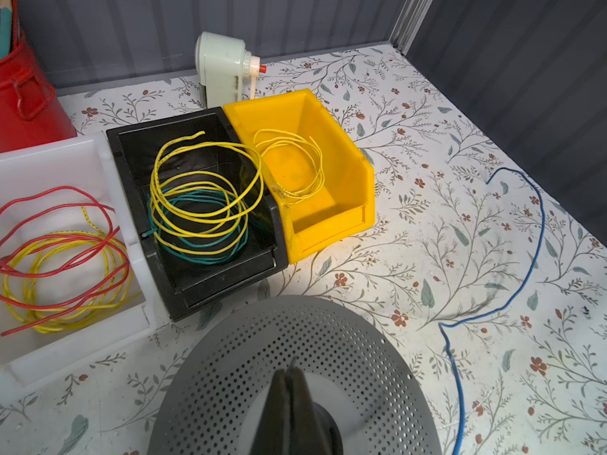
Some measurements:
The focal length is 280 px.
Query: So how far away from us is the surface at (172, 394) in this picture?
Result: 0.183 m from the camera.
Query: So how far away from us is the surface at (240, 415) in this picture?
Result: 0.186 m from the camera.
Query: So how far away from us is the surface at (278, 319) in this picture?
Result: 0.223 m from the camera.
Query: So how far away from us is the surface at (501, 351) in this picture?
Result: 0.327 m from the camera.
